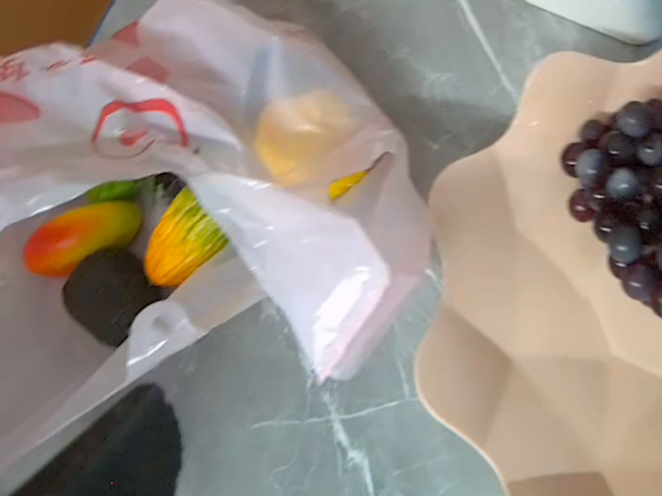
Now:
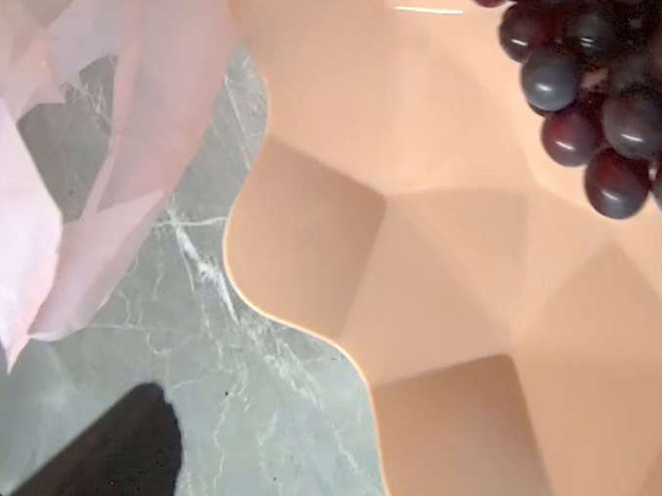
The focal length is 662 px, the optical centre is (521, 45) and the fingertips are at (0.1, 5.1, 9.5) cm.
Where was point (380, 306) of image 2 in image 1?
[510, 431]
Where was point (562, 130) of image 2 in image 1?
[633, 275]
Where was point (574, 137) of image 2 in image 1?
[640, 279]
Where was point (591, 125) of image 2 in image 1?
[650, 268]
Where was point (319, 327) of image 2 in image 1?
[471, 435]
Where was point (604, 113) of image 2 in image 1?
[657, 256]
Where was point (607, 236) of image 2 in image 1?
[661, 387]
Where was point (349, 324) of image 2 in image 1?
[490, 438]
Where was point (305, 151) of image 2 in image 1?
[464, 316]
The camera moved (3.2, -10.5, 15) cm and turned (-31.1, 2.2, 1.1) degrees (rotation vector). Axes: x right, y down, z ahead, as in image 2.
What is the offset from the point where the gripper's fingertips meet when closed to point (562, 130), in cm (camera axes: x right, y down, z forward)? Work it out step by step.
In image 1: (633, 275)
Lens distortion: small, but non-square pixels can throw off triangulation
Depth by eye ≈ 19.3 cm
Right of the camera ≈ 1.2 cm
Down from the camera ≈ 2.3 cm
From the fingertips = (right, down, depth) - fingertips = (1.2, 2.3, 19.3) - (0.1, 5.1, 9.5) = (1.1, -2.8, 9.8) cm
Between the fingers? no
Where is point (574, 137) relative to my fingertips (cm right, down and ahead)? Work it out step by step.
In image 1: (640, 279)
Lens distortion: small, but non-square pixels can throw off triangulation
Depth by eye ≈ 19.1 cm
Right of the camera ≈ 1.5 cm
Down from the camera ≈ 2.5 cm
From the fingertips = (right, down, depth) - fingertips = (1.5, 2.5, 19.1) - (0.1, 5.1, 9.5) = (1.4, -2.6, 9.6) cm
Between the fingers? no
